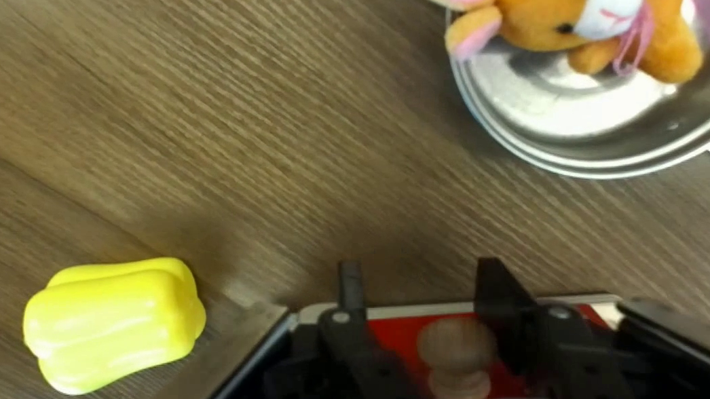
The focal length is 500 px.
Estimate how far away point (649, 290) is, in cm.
20.2
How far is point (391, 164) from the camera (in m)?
0.19
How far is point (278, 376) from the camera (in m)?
0.11
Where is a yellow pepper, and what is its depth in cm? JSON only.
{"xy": [114, 326], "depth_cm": 18.4}
